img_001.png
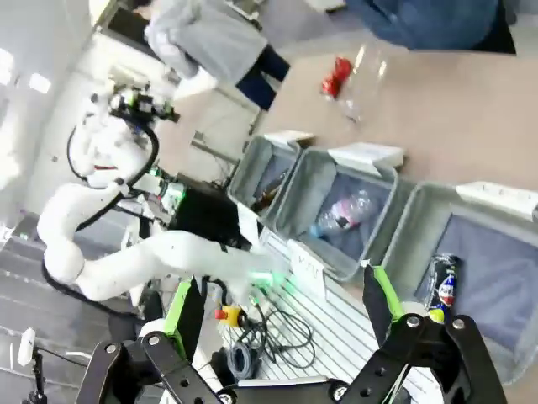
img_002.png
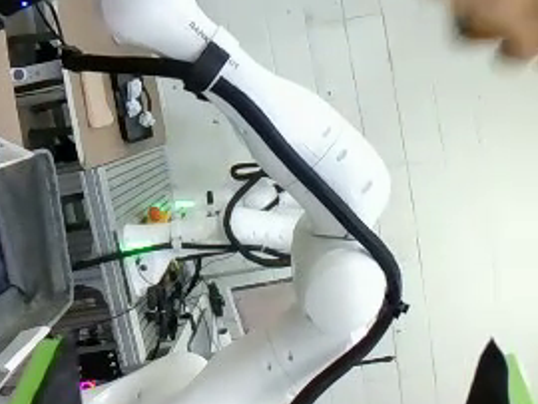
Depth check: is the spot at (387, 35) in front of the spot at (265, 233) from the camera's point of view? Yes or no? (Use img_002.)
no
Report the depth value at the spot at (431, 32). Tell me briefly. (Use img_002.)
Maybe 309 cm.
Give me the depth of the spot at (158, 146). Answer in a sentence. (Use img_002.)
It's 269 cm away.
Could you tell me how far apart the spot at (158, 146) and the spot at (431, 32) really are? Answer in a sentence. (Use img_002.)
I get 132 cm.
